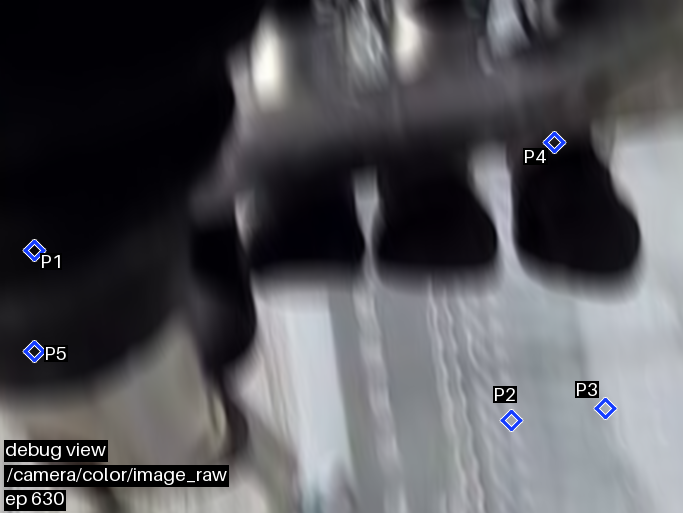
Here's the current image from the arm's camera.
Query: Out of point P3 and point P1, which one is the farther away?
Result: Point P3.
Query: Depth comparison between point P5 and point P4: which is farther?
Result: Point P4.
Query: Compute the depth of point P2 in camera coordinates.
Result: Approximately 35.9 cm.
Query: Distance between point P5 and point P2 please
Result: Approximately 32.0 cm.
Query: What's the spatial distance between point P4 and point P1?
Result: Approximately 7.8 cm.
